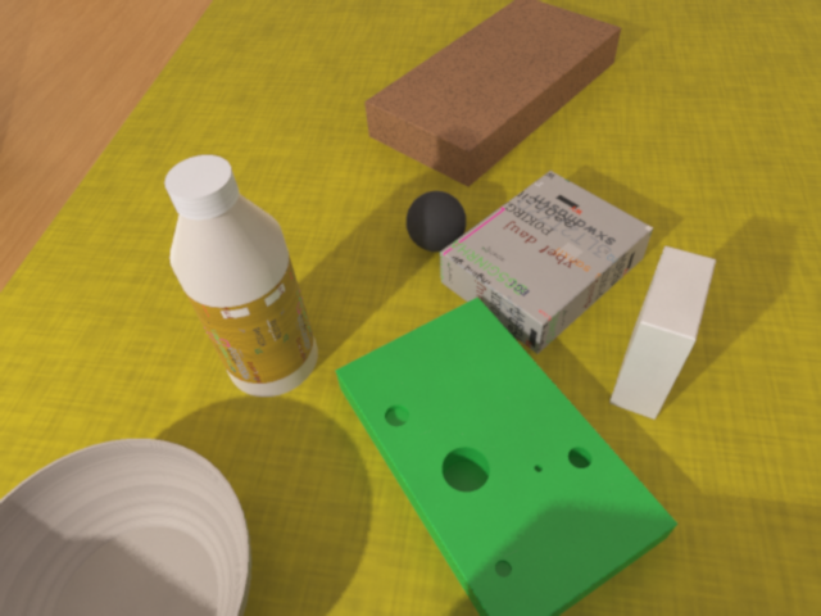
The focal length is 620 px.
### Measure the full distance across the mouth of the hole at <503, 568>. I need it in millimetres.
8

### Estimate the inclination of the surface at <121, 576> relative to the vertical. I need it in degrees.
90

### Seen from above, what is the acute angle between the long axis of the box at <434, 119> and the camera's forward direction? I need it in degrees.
45

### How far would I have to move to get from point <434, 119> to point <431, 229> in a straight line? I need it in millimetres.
118

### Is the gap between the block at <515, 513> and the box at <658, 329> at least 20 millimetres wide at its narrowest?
yes

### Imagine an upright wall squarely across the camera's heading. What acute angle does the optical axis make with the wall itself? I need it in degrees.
39

